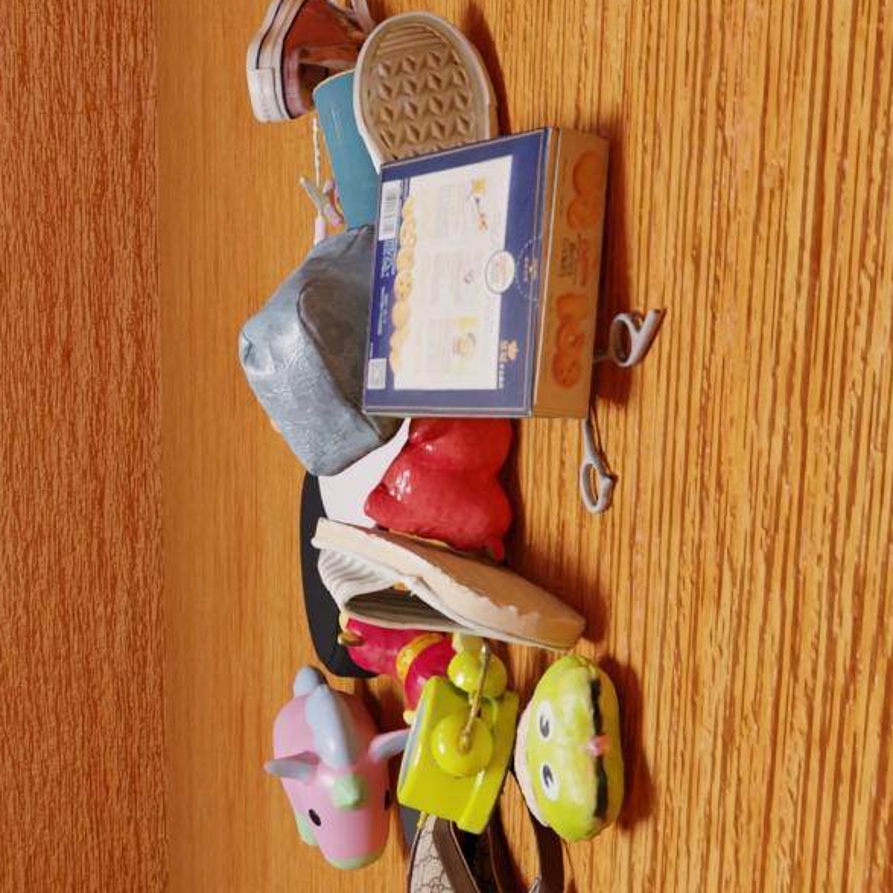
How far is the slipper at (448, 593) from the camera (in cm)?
83.0
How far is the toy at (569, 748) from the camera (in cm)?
72.3
